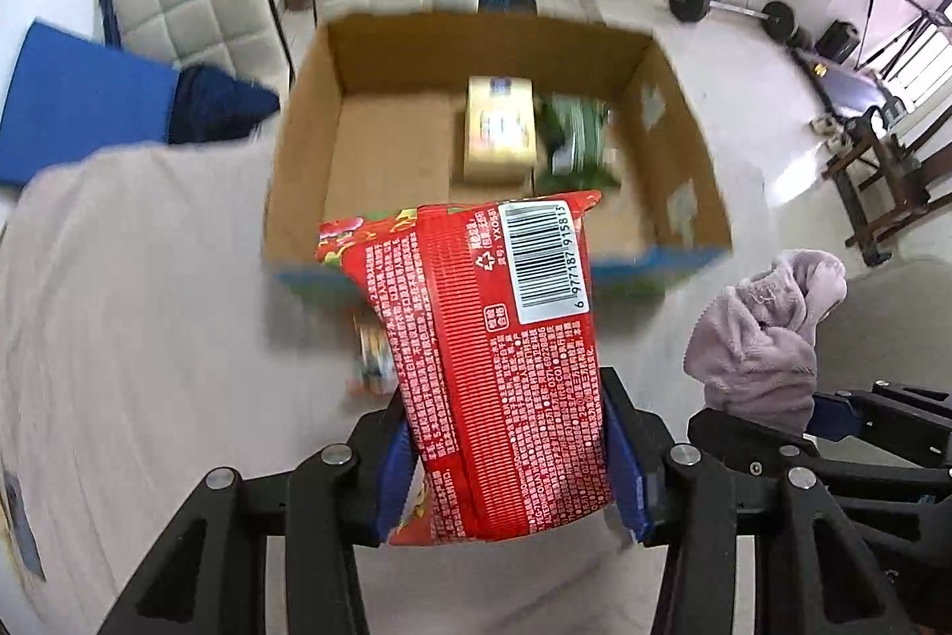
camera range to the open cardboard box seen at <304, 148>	315 mm
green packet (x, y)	<575, 135>
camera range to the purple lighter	not in the image
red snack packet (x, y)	<497, 361>
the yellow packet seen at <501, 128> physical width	66 mm
